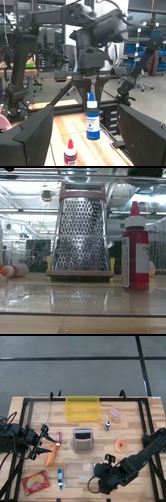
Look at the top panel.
How far off is the spot at 36,30 from whoever took this picture? [millimetres] Roughly is fine. Reply in plain English.
The z-distance from the camera to the spot at 36,30 is 521 mm.
Determine whether the spot at 138,113 or the spot at 103,28 is closer to the camera. Reply in plain English.
When the spot at 138,113 and the spot at 103,28 are compared by distance to the camera, the closer is the spot at 138,113.
Estimate the distance from the camera to the spot at 120,52. [millimetres] Roughly is fine. Reply in plain English.
Seen from the camera, the spot at 120,52 lies at a depth of 4440 mm.
In three-dimensional space, how far apart are the spot at 103,28 and the spot at 36,30? [millimetres] Roughly is fine. Reply in plain English.
Straight-line distance, the spot at 103,28 to the spot at 36,30: 270 mm.
How far away does the spot at 127,101 sit from the point where this was shot? [millimetres] Roughly is fine. Reply in plain English.
Seen from the camera, the spot at 127,101 lies at a depth of 878 mm.
depth from camera for the spot at 88,17
[millimetres] Roughly is fine. Reply in plain English.
Seen from the camera, the spot at 88,17 lies at a depth of 376 mm.
How far back from the lens is the spot at 50,54? [millimetres] Roughly is fine. Reply in plain English.
From the viewpoint of this photo, the spot at 50,54 is 2119 mm away.
